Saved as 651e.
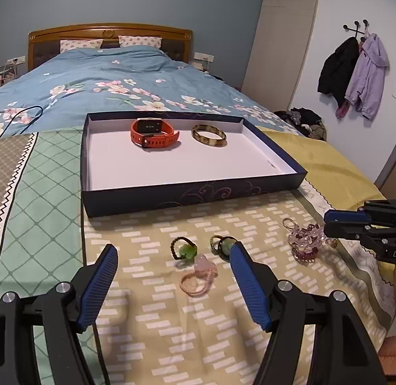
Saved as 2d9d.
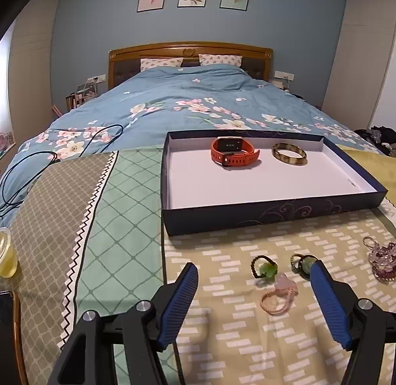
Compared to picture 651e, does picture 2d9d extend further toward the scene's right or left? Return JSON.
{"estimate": "left"}
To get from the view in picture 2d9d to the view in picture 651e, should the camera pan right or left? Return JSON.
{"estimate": "right"}
